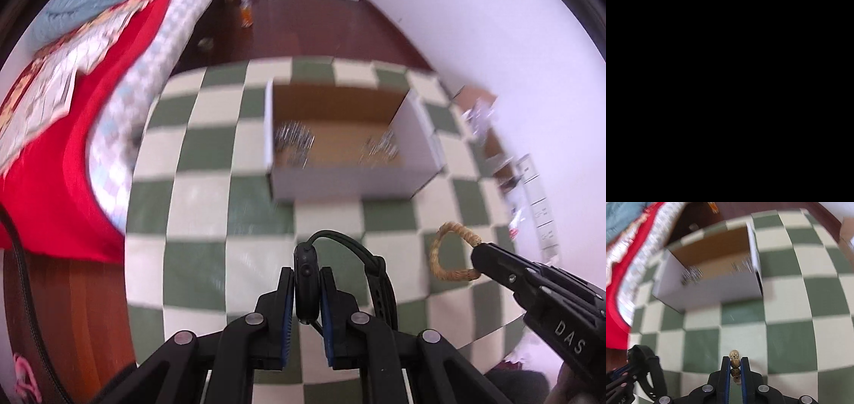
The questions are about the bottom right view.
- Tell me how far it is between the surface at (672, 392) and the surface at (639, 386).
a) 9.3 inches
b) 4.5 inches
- b
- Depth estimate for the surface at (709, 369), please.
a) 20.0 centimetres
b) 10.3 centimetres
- a
